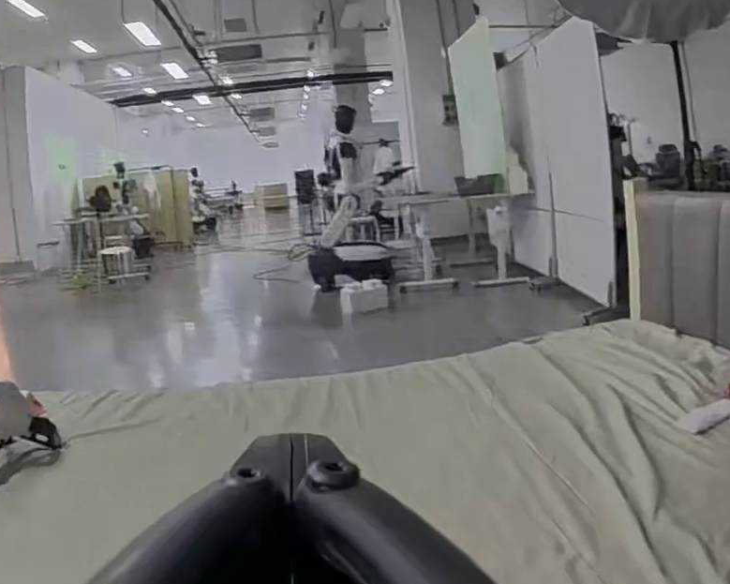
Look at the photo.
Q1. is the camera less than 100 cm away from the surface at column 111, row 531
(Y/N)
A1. Y

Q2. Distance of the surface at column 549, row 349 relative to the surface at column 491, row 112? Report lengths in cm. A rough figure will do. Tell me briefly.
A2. About 325 cm, straight-line.

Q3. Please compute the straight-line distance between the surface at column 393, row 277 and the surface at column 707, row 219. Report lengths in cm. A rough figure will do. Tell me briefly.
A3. Looks like 350 cm.

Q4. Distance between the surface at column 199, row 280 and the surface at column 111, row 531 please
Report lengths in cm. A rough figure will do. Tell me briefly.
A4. roughly 486 cm

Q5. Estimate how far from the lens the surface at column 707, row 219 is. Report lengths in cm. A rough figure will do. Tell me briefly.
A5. 106 cm from the camera.

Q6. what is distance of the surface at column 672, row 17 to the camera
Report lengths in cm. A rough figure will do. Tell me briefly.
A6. I'd estimate 119 cm.

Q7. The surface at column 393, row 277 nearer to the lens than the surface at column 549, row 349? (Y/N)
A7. N

